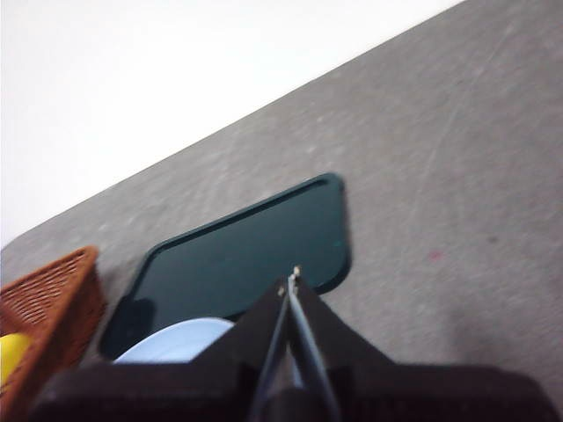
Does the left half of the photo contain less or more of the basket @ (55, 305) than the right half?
more
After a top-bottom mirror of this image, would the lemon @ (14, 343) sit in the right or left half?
left
